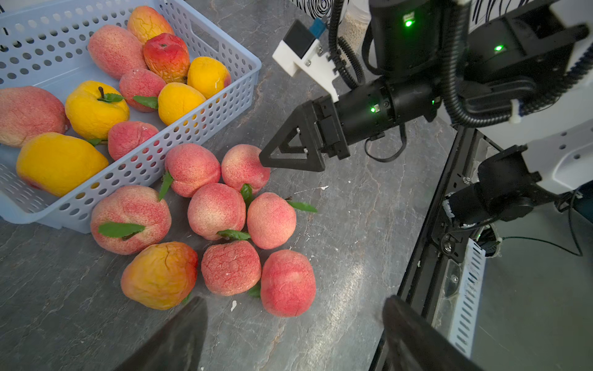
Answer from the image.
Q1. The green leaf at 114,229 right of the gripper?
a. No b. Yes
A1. a

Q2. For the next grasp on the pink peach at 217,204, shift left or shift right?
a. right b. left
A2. b

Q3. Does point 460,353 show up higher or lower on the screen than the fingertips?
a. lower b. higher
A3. a

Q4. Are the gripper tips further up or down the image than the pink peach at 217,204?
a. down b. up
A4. a

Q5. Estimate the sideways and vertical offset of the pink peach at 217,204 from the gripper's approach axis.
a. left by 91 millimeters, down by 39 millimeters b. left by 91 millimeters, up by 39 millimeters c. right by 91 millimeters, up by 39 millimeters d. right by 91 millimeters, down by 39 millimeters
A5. a

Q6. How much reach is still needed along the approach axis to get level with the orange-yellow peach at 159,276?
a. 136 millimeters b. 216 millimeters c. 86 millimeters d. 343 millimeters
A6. c

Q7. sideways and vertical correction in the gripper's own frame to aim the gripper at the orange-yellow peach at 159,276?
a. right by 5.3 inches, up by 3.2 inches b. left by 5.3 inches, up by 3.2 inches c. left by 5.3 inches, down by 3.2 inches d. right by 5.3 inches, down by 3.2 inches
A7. c

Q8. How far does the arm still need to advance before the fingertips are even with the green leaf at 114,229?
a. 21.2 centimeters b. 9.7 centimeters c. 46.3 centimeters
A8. b

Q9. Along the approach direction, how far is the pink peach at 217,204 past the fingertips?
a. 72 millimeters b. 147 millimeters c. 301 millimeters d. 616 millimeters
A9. b

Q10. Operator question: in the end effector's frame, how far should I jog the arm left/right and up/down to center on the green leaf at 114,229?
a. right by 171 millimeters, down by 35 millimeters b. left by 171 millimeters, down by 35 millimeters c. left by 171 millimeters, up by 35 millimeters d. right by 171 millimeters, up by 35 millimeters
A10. b

